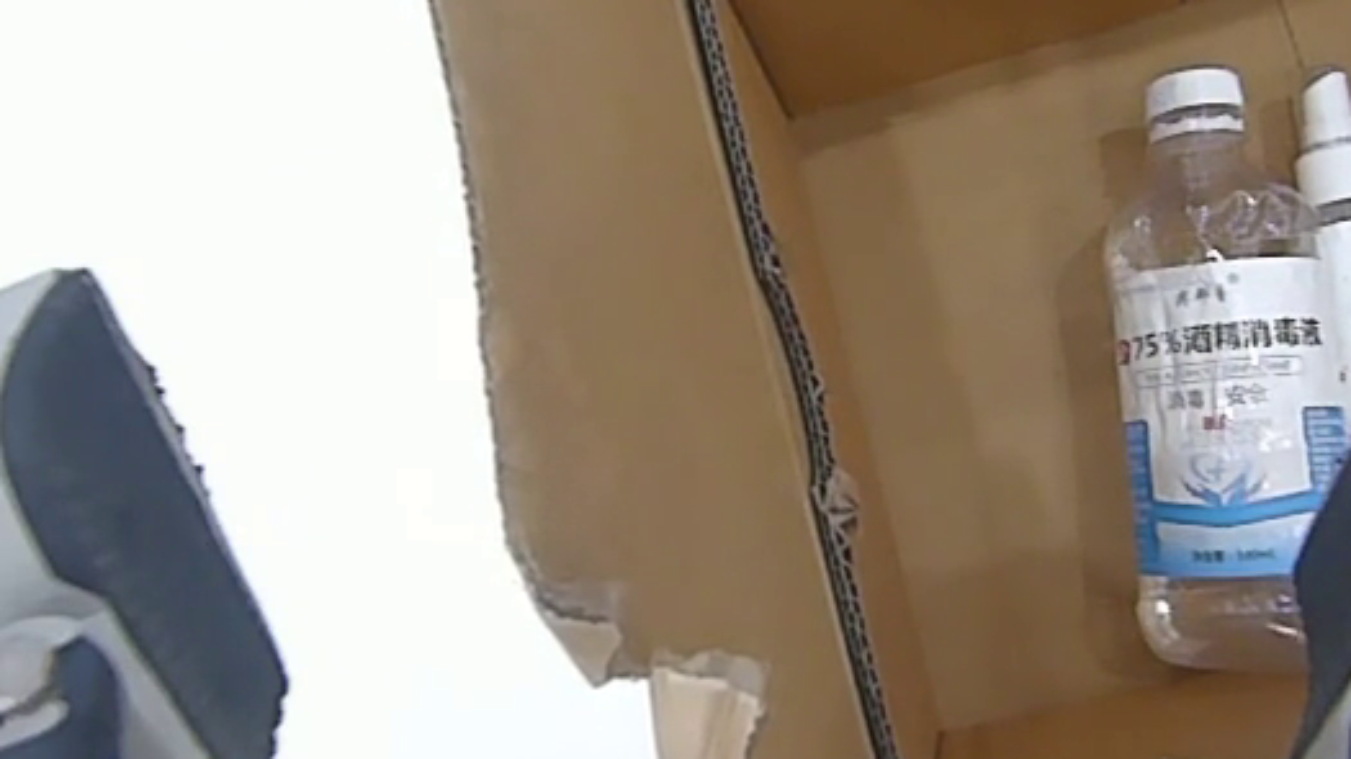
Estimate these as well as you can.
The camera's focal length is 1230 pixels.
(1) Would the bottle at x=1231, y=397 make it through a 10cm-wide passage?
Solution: Yes
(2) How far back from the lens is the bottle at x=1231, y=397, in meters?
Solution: 0.353m
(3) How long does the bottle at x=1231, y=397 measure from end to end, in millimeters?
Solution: 183mm
